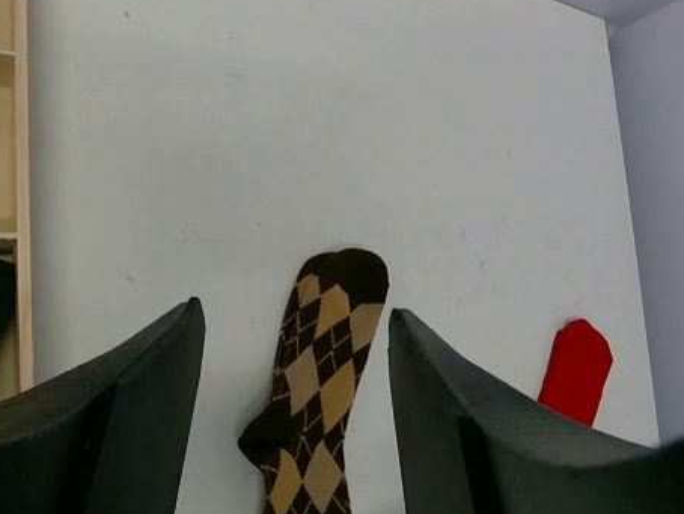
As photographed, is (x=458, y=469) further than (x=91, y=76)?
No

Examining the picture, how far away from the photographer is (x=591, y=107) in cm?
72.0

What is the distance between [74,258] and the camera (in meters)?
0.379

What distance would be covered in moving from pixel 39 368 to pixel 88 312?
0.044 metres

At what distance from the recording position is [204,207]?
0.433 metres

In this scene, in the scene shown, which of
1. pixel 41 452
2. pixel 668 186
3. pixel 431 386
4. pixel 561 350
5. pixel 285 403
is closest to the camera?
pixel 41 452

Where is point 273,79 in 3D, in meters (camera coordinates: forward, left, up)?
(0.480, 0.057, 0.146)

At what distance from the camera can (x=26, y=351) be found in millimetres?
315

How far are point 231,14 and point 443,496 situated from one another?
0.455 m

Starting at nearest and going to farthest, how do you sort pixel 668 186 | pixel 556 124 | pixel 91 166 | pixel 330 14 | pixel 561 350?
pixel 91 166 < pixel 330 14 < pixel 561 350 < pixel 556 124 < pixel 668 186

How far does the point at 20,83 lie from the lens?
33.0 centimetres

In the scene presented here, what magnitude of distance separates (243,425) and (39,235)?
0.192 meters

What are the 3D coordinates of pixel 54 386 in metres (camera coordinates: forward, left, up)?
(0.090, 0.045, -0.020)

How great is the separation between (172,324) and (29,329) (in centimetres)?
23.7

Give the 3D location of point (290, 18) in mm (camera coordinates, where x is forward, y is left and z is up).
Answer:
(496, 44, 203)

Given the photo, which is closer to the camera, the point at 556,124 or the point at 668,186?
the point at 556,124

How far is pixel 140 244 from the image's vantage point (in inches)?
15.92

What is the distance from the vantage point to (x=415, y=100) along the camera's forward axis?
56.3 cm

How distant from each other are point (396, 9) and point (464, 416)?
0.550m

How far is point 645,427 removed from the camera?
2.271ft

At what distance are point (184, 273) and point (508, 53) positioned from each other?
0.442 metres

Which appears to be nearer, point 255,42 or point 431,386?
point 431,386

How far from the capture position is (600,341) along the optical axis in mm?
653
